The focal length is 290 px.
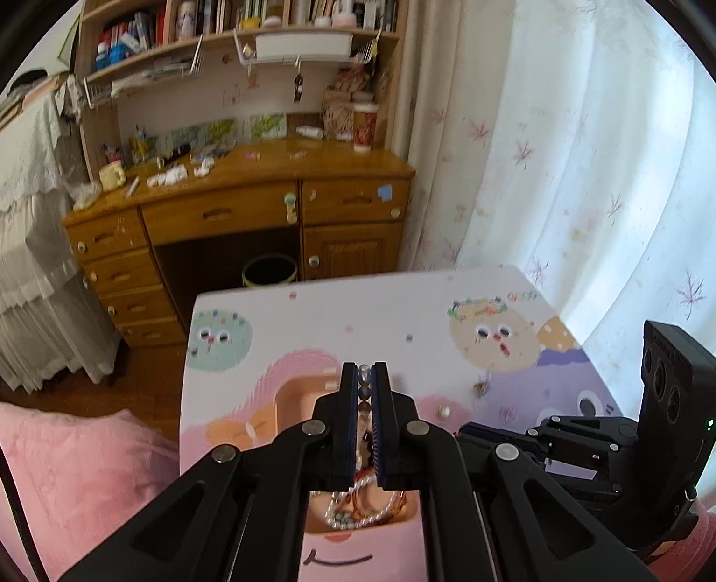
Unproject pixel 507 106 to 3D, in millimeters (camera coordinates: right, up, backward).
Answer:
(291, 364, -420)

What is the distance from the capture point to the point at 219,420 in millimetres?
296

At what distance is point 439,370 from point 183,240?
0.793 meters

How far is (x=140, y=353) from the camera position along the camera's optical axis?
1011 mm

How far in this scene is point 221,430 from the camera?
0.287 m

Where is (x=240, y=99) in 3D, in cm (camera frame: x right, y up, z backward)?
(-49.1, 80.5, -93.3)

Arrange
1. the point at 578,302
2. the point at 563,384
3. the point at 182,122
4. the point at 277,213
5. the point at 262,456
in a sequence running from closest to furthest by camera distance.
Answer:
the point at 262,456 → the point at 563,384 → the point at 578,302 → the point at 277,213 → the point at 182,122

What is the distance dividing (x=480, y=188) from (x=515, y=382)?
1.317ft

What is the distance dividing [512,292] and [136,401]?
1.349m

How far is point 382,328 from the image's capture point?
0.431 m

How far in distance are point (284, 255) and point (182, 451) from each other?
89.9 centimetres

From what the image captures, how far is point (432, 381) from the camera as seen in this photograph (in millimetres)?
366

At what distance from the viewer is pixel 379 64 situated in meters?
0.869

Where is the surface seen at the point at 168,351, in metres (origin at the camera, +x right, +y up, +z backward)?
(-0.832, -0.258, -1.044)

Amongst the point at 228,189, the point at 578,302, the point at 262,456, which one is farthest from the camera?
the point at 228,189

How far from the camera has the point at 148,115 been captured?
2.667ft

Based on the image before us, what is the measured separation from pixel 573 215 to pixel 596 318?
0.621 feet

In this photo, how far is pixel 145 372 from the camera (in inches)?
37.70

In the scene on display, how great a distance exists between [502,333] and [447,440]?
1.416ft

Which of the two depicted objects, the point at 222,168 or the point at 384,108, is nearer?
the point at 222,168

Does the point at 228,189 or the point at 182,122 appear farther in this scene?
the point at 182,122

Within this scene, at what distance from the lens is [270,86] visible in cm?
93.2

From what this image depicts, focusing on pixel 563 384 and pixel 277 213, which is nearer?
pixel 563 384
